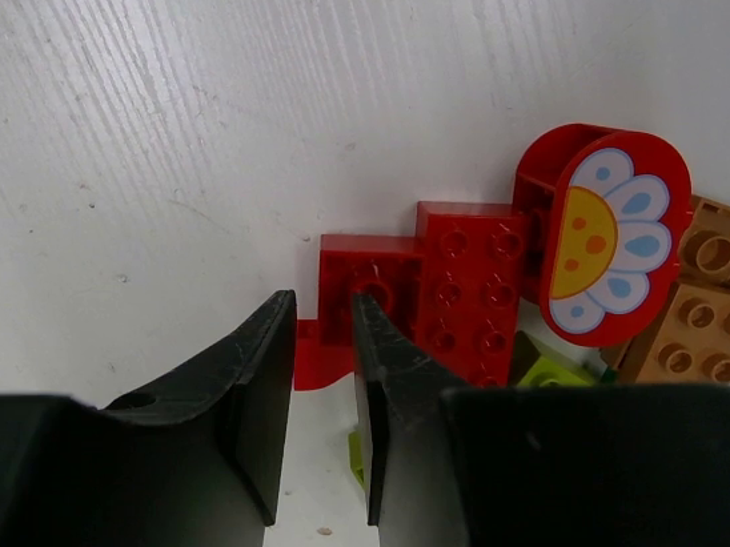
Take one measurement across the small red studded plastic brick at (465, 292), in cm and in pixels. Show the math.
True size ≈ 2.9 cm
Endpoints: (422, 290), (519, 296)
Size in pixels = √((519 − 422)² + (296 − 290)²) = 97 px
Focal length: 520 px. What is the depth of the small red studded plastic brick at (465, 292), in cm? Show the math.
Distance from the camera = focal length × true size ÷ size in pixels = 520 × 2.9 ÷ 97 = 15.5 cm
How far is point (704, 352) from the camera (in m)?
0.164
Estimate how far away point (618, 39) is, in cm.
15.7
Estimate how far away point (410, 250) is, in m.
0.158
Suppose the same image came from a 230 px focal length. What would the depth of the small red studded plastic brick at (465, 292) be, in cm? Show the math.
Distance from the camera = focal length × true size ÷ size in pixels = 230 × 2.9 ÷ 97 = 6.9 cm
